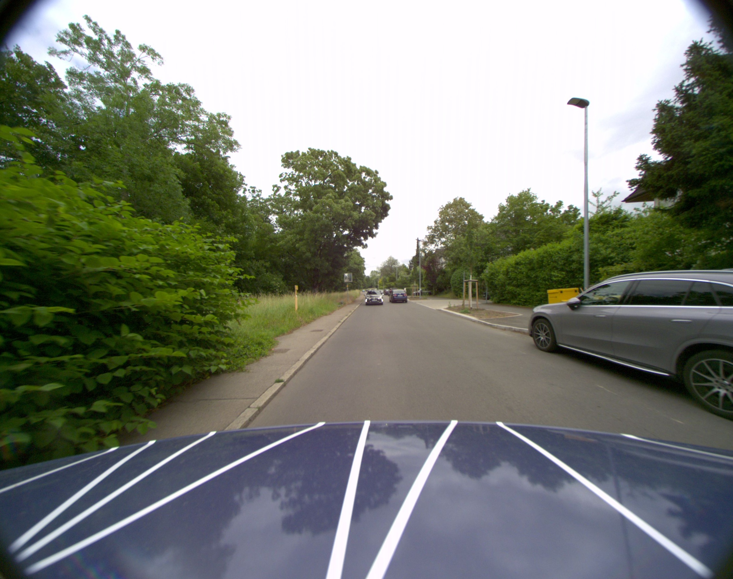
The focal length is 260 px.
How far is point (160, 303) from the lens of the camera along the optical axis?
2.91 meters

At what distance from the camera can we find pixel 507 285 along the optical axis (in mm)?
18723

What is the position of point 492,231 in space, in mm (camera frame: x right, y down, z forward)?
(15002, -7248, 30957)

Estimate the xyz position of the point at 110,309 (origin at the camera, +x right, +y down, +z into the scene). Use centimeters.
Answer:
(-245, 16, 245)

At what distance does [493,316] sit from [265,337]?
1128 cm

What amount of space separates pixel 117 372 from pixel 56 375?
1.24ft

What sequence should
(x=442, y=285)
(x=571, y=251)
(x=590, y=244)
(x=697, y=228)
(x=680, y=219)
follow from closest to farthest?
(x=697, y=228), (x=680, y=219), (x=590, y=244), (x=571, y=251), (x=442, y=285)

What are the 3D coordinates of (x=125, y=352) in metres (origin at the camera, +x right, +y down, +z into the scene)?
(-2.49, 0.61, 2.64)

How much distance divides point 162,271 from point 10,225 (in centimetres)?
219

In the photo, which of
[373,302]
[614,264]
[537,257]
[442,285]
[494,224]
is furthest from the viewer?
[442,285]

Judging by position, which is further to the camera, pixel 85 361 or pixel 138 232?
pixel 138 232

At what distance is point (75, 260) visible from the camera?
82.7 inches

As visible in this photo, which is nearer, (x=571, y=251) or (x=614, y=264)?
(x=614, y=264)

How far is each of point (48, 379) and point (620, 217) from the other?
22124 mm

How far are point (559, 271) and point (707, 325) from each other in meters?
12.8

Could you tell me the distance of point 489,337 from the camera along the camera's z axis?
8.31 m

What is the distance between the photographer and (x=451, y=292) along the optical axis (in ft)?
126

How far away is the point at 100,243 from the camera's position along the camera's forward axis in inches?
87.1

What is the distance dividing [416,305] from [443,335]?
1520 cm

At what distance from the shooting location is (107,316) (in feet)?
7.74

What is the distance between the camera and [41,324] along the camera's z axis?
6.22ft

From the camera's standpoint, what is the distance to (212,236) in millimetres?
16248

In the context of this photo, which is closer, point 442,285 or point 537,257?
point 537,257
